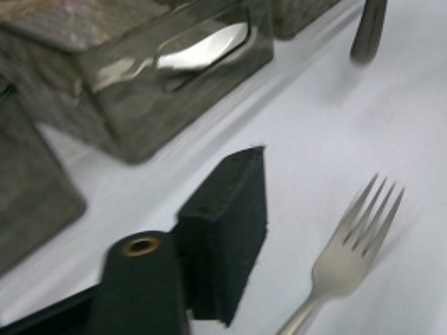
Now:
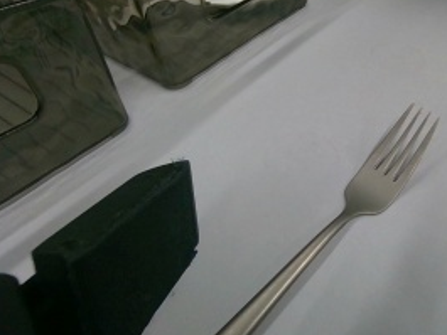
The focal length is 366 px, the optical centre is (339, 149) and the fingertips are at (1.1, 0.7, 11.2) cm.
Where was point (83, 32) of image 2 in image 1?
[27, 132]
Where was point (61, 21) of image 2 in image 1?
[5, 118]
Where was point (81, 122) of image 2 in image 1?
[34, 215]
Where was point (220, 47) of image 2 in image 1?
[183, 115]
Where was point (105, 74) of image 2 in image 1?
[55, 167]
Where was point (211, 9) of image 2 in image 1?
[170, 81]
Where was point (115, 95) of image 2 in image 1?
[68, 183]
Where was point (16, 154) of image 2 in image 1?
out of view
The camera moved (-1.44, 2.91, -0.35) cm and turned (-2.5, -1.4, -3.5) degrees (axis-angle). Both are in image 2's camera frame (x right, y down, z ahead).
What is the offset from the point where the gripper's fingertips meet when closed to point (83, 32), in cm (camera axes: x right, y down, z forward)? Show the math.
Same point in image 1: (27, 132)
Lens distortion: small
Without the rotation = (27, 132) rotated by (2.5, 1.4, 3.5) degrees = (43, 98)
Disparity in y = 98 - 32 = 66 px
Pixels from centre = 98 - 149 = -51 px
Depth = (focal length * move down - pixels from centre * move ahead) / disparity = (366 * 2.91 - (-51) * (-0.35)) / 66 = (1065.06 - 17.85) / 66 = 1047.21 / 66 = 15.9 cm
Right of the camera = (x - centre x) * depth / focal length = (83 - 339) * 15.9 / 366 = -11.1 cm
Down from the camera = (y - centre y) * depth / focal length = (32 - 149) * 15.9 / 366 = -5.1 cm
From the fingertips = (right, down, depth) - fingertips = (-11.1, -5.1, 15.9) - (1.1, 0.7, 11.2) = (-12.2, -5.8, 4.7) cm
Would closing now pinch that exact spot? no
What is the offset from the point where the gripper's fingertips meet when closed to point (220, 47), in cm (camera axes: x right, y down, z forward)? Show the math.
Same point in image 1: (183, 115)
Lens distortion: small
Without the rotation = (183, 115) rotated by (2.5, 1.4, 3.5) degrees = (195, 90)
Disparity in y = 90 - 47 = 43 px
Pixels from centre = 90 - 149 = -59 px
Depth = (focal length * move down - pixels from centre * move ahead) / disparity = (366 * 2.91 - (-59) * (-0.35)) / 43 = (1065.06 - 20.65) / 43 = 1044.41 / 43 = 24.3 cm
Right of the camera = (x - centre x) * depth / focal length = (220 - 339) * 24.3 / 366 = -7.9 cm
Down from the camera = (y - centre y) * depth / focal length = (47 - 149) * 24.3 / 366 = -6.8 cm
From the fingertips = (right, down, depth) - fingertips = (-7.9, -6.8, 24.3) - (1.1, 0.7, 11.2) = (-9.0, -7.5, 13.1) cm
Would closing now pinch that exact spot? no
